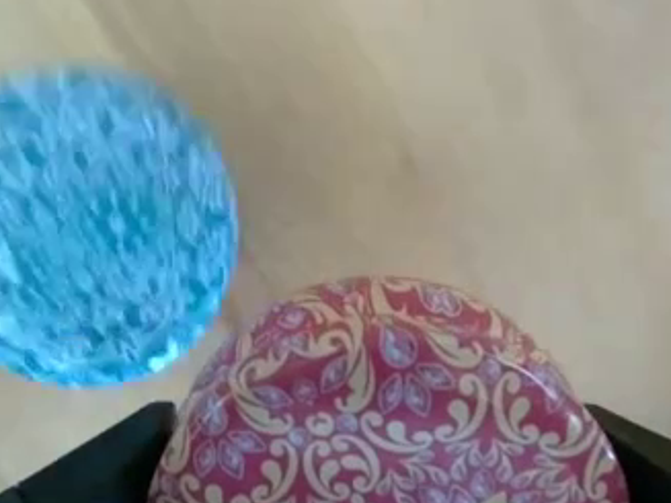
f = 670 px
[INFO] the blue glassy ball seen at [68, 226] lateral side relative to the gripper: left
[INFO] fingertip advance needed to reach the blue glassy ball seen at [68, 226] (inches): 0.9
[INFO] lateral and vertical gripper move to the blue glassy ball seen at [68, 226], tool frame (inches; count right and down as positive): -2.2, -1.2
